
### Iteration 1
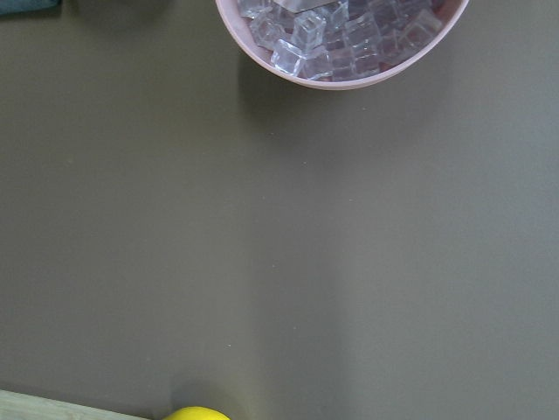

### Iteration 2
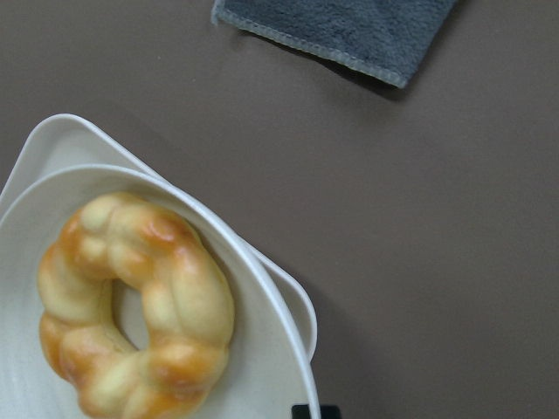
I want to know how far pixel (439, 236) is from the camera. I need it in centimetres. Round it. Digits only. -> 20
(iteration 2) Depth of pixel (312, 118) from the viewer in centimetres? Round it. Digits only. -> 22
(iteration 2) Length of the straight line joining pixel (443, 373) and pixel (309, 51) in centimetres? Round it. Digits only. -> 18
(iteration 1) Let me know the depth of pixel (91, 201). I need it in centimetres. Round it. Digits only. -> 45
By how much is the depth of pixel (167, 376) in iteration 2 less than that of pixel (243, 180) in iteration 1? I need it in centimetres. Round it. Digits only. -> 24
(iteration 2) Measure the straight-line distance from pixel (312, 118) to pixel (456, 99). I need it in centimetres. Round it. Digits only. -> 7
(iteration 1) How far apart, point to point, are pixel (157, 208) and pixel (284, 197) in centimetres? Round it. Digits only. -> 14
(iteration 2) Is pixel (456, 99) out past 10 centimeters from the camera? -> Yes.
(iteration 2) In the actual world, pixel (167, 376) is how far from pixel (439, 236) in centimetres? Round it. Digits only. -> 14
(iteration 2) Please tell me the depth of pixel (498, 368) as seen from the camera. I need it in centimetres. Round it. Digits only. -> 20
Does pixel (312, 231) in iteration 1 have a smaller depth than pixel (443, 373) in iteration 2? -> No.
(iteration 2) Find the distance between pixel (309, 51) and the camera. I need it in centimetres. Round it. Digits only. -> 21
